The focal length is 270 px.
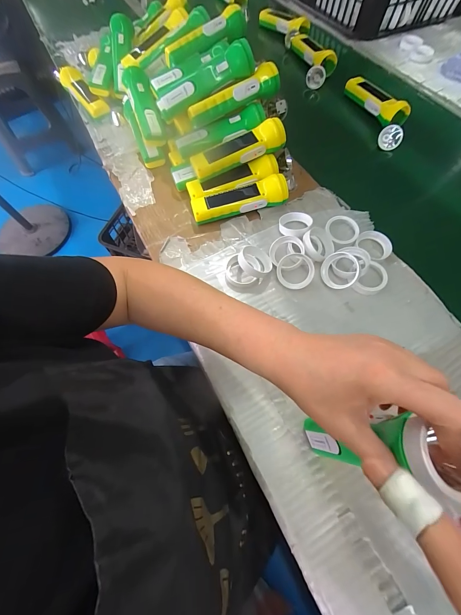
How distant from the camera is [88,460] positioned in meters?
0.156

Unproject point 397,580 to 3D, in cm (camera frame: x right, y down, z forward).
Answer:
(16.3, 26.4, 28.7)

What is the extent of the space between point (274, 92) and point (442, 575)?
59.1cm

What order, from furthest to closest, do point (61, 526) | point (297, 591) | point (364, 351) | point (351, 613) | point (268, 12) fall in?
point (297, 591), point (268, 12), point (351, 613), point (364, 351), point (61, 526)

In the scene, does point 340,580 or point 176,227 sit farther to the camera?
point 176,227

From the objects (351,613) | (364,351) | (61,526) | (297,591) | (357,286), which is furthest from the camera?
(297,591)

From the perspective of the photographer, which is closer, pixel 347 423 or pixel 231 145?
pixel 347 423

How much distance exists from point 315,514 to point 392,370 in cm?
21.8

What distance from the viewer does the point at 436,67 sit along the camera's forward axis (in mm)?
632

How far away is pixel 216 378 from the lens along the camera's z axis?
36.5cm

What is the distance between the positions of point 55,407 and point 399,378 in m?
0.208

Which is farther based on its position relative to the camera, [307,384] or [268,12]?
[268,12]

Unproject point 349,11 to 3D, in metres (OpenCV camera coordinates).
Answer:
(0.338, -0.842, 0.696)

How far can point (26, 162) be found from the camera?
1.534 meters

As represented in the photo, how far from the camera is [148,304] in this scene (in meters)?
0.272

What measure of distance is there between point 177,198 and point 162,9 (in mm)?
494

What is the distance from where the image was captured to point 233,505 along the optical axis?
35.0cm

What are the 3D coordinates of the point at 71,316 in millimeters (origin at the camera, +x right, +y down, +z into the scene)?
(-135, 6, 227)

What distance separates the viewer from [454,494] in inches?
6.82

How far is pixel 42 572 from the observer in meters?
0.134

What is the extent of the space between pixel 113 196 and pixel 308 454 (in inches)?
66.61

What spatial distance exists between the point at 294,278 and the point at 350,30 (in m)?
0.867

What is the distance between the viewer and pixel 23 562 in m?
0.132
